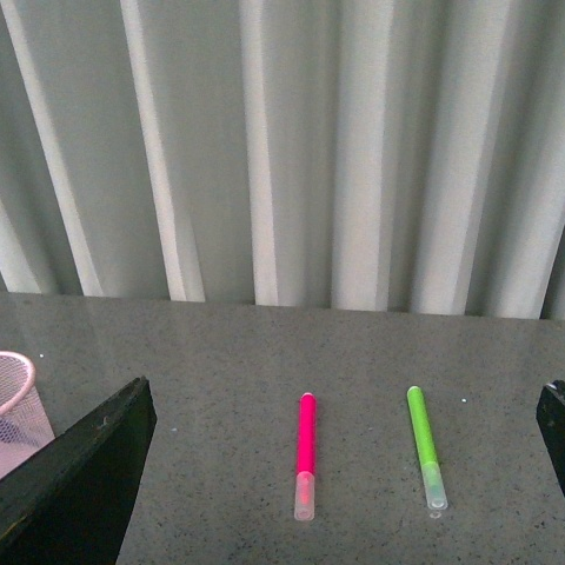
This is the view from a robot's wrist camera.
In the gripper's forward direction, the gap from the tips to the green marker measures 228 mm.
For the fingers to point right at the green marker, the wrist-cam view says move down.
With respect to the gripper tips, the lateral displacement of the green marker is 104 mm right.
